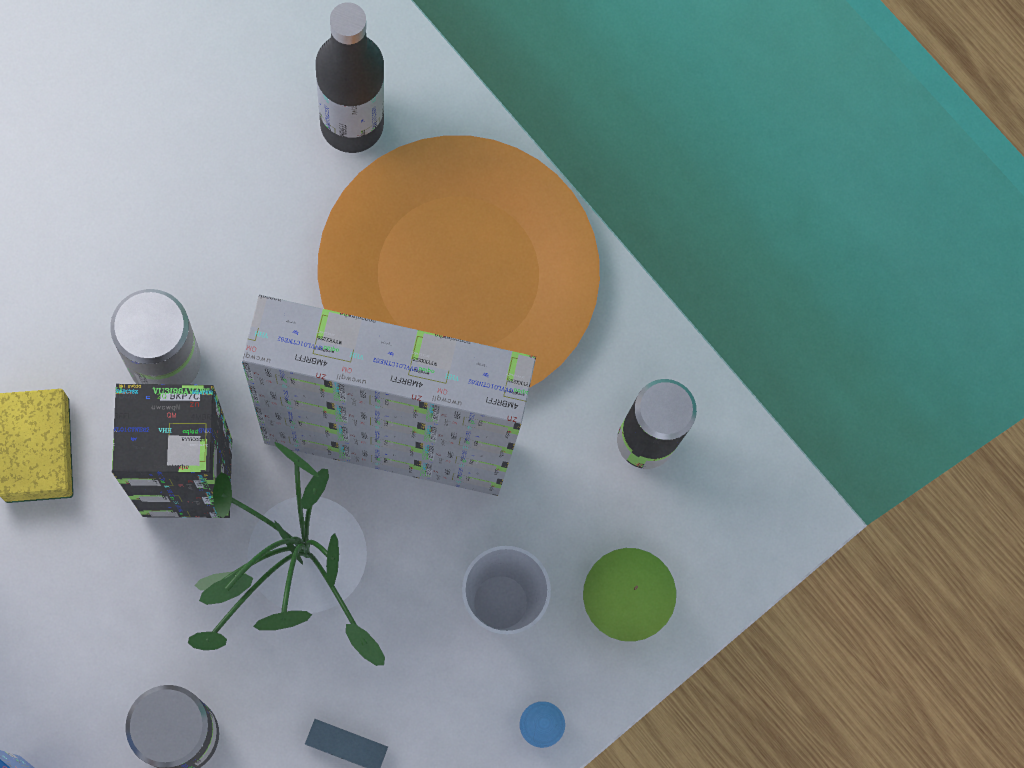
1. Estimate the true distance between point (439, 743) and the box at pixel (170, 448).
0.37 m
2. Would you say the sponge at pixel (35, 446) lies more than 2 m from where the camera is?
no
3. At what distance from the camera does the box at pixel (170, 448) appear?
1.51 m
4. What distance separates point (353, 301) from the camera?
1.75 m
